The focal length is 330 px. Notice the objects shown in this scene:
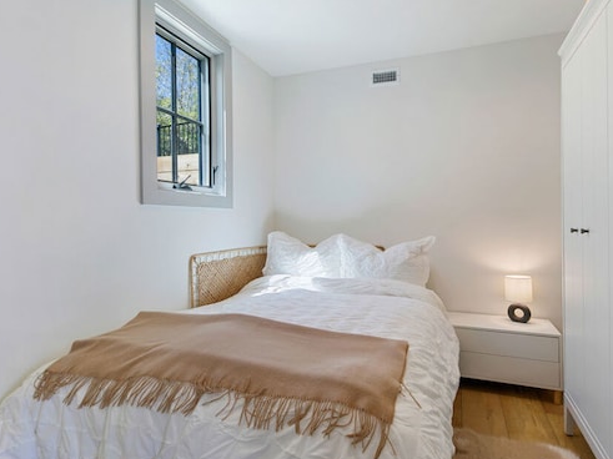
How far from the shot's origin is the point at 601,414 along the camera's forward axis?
49.2 inches

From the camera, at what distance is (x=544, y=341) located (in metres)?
2.06

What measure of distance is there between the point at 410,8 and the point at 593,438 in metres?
2.59

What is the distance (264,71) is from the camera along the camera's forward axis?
3.20 meters

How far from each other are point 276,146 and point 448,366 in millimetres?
2544

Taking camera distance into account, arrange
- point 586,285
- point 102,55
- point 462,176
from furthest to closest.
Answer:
point 462,176
point 102,55
point 586,285

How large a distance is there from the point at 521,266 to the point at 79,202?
290cm

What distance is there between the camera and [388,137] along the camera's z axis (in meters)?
2.88

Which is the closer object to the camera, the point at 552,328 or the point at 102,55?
the point at 102,55

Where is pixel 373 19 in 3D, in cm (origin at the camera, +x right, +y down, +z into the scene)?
(49, -150, 228)

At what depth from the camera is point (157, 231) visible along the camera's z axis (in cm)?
212

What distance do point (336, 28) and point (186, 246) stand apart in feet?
6.30

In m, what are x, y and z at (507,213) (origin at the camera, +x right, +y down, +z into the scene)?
(1.61, -0.13, 2.47)

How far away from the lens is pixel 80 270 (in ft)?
5.63

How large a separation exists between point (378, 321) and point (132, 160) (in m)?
1.61

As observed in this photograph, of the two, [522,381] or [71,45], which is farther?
[522,381]

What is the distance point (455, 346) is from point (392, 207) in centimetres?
130

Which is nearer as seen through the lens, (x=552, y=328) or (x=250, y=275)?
(x=552, y=328)

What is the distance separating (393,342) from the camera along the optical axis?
4.21 ft

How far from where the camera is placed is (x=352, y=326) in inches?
62.2

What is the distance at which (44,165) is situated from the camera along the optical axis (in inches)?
61.9

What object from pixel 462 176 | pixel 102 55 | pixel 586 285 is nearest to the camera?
pixel 586 285

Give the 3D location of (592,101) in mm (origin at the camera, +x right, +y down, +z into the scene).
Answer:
(1257, -562, 1307)
